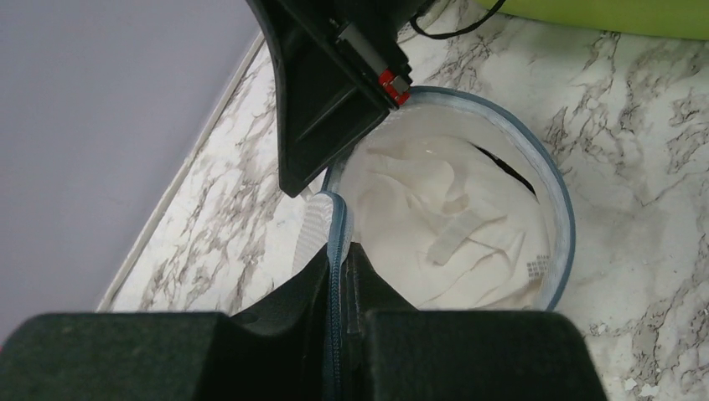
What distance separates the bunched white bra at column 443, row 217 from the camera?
The bunched white bra at column 443, row 217 sits about 242 mm away.
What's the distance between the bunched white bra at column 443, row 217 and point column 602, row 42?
~256 mm
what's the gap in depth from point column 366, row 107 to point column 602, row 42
137 mm farther.
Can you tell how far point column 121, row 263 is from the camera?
621 mm or so.
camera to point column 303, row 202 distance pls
About 455 mm from the camera.
